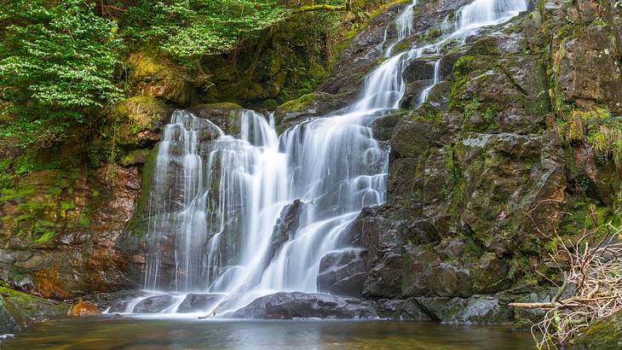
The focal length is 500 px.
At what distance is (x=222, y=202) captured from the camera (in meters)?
14.4

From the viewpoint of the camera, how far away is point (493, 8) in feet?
61.7

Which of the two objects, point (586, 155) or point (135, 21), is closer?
point (586, 155)

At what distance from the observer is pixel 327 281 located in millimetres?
10555

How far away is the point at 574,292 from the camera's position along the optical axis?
5.07 meters

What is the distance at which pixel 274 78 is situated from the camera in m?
20.0

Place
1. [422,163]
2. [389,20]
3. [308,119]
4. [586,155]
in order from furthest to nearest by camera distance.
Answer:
[389,20], [308,119], [422,163], [586,155]

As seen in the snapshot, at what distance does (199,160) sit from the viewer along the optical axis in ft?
49.3

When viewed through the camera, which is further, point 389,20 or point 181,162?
point 389,20

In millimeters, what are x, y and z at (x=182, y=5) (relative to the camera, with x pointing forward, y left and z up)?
(16031, 4133, 5451)

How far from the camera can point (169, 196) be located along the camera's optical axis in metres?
14.6

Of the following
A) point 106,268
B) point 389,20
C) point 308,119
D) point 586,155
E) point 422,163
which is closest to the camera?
point 586,155

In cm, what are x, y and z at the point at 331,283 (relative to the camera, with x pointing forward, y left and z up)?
(1051, -44, -229)

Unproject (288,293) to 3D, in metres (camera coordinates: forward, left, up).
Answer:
(9.83, 0.45, -2.33)

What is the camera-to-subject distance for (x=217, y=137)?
15781mm

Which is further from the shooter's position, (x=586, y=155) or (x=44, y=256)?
(x=44, y=256)

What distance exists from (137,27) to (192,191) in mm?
6414

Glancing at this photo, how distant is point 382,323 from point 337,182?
5649 mm

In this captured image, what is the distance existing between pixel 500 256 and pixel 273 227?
21.4 ft

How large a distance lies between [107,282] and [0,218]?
3861 mm

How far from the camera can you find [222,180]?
48.3 feet

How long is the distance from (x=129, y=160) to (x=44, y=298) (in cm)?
456

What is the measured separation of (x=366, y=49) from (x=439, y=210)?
1324cm
